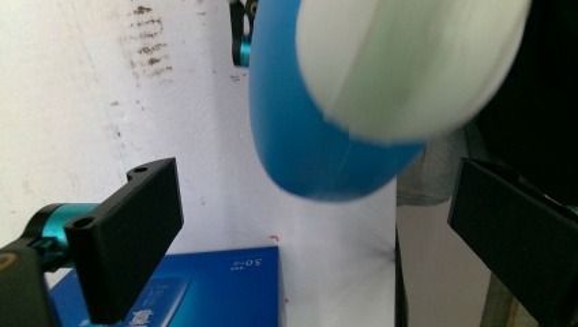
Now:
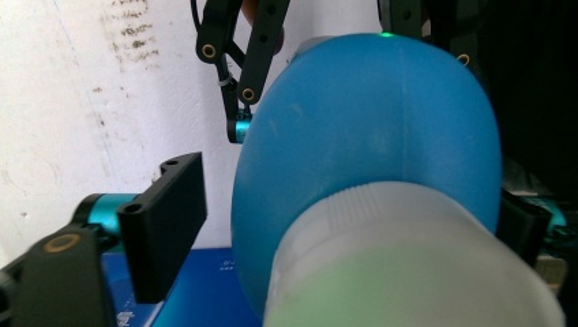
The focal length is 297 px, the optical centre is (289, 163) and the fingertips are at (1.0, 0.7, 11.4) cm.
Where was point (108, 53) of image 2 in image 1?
[125, 70]
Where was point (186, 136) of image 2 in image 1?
[197, 145]
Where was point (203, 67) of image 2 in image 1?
[214, 80]
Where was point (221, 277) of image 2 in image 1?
[233, 277]
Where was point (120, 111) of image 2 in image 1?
[136, 122]
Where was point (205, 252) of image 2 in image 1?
[214, 255]
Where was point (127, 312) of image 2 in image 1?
[146, 310]
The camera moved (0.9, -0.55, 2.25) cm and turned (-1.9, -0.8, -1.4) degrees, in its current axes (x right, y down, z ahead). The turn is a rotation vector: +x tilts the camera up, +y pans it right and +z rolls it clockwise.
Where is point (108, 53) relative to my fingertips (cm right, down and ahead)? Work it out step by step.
Match in image 1: (125, 70)
Lens distortion: small
Corrected for the turn = (125, 70) rotated by (1.9, 0.8, 1.4) degrees = (131, 56)
Shift in x = 131 - 108 = 23 px
Pixels from centre = 131 - 289 = -158 px
Depth = (focal length × move right - pixels from centre × move ahead) / shift = (297 × 0.9 - (-158) × 2.25) / 23 = (267.3 - (-355.5)) / 23 = 622.8 / 23 = 27.1 cm
Right of the camera ≈ -16.7 cm
Down from the camera ≈ -10.1 cm
Offset = (right, down, depth) - fingertips = (-16.7, -10.1, 27.1) - (1.0, 0.7, 11.4) = (-17.7, -10.8, 15.7) cm
Between the fingers? no
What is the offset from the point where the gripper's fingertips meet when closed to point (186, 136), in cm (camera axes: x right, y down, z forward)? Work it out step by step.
Match in image 1: (197, 145)
Lens distortion: small
Corrected for the turn = (197, 145) rotated by (1.9, 0.8, 1.4) degrees = (202, 133)
Shift in x = 202 - 186 = 16 px
Pixels from centre = 202 - 289 = -87 px
Depth = (focal length × move right - pixels from centre × move ahead) / shift = (297 × 0.9 - (-87) × 2.25) / 16 = (267.3 - (-195.75)) / 16 = 463.05 / 16 = 28.9 cm
Right of the camera = (x - centre x) × depth / focal length = (186 - 289) × 28.9 / 297 = -10.0 cm
Down from the camera = (y - centre y) × depth / focal length = (136 - 163) × 28.9 / 297 = -2.6 cm
Offset = (right, down, depth) - fingertips = (-10.0, -2.6, 28.9) - (1.0, 0.7, 11.4) = (-11.0, -3.3, 17.5) cm
Between the fingers? no
